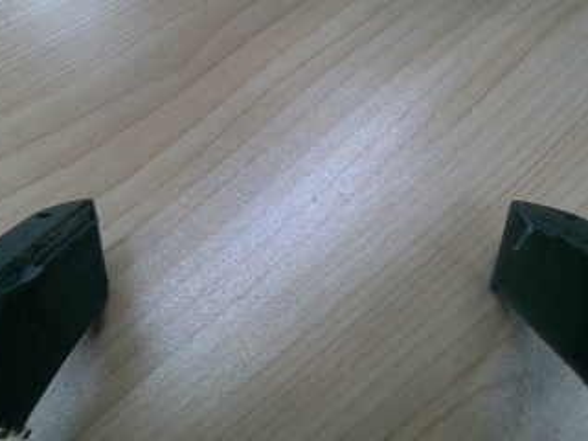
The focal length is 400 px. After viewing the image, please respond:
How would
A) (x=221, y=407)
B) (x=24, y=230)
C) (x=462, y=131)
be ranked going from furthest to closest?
(x=462, y=131) → (x=221, y=407) → (x=24, y=230)

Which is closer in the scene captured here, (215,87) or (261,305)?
(261,305)

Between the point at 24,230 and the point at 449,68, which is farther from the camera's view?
the point at 449,68

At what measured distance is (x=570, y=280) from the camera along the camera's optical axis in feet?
0.221

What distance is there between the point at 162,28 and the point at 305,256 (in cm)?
8.9

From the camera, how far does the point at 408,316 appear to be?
9.7 centimetres

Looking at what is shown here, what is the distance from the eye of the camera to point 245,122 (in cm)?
11.5

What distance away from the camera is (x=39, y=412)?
83 mm

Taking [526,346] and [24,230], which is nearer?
[24,230]

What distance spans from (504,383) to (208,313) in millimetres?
70

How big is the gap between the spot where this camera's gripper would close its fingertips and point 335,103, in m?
0.038

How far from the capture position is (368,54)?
0.128 m

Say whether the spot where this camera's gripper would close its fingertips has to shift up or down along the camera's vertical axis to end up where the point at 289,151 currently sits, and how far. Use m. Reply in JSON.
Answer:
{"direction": "up", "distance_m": 0.021}

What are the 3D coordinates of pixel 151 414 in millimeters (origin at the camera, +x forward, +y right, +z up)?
(84, -31, -42)

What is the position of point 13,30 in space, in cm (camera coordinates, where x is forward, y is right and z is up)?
(12.3, -9.0, 6.1)

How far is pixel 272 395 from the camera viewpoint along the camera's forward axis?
0.088 meters

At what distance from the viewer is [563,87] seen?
12.8 cm

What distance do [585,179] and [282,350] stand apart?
97mm

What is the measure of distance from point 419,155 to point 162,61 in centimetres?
8.3

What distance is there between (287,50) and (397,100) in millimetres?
38

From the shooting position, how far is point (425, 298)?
99mm

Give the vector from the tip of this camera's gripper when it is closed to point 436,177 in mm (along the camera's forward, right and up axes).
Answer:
(0, 35, 14)

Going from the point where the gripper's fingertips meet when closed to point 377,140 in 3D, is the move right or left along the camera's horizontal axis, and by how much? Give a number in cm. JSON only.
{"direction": "right", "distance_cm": 2.0}

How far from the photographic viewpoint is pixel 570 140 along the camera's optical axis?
0.395 ft

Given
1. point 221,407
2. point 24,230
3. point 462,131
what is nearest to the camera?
point 24,230

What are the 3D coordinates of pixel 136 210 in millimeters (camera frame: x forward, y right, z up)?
(102, -41, 3)

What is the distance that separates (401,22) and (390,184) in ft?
0.204
